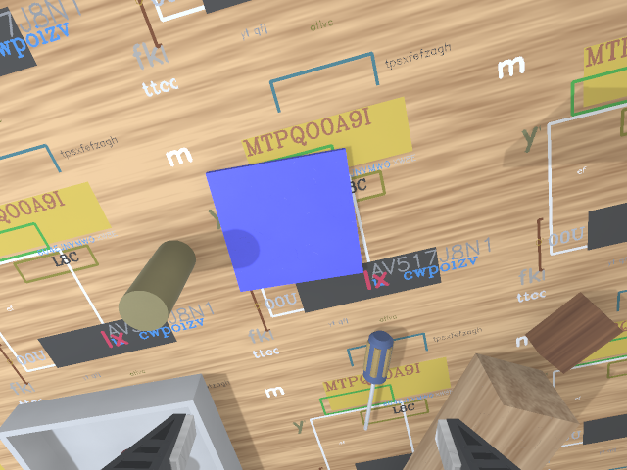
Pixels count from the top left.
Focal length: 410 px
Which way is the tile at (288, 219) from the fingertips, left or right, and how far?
2 cm left
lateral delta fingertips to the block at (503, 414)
13 cm right
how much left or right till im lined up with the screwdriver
4 cm right
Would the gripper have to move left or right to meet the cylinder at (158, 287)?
left
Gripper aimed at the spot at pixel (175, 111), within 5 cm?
no
